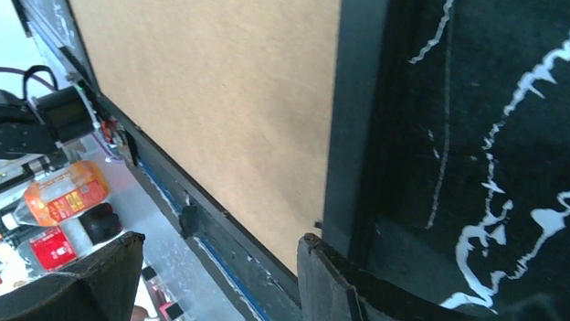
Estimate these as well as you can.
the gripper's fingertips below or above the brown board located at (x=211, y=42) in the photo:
below
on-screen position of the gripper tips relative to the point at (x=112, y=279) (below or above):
above
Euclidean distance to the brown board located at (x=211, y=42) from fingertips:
9.2 cm
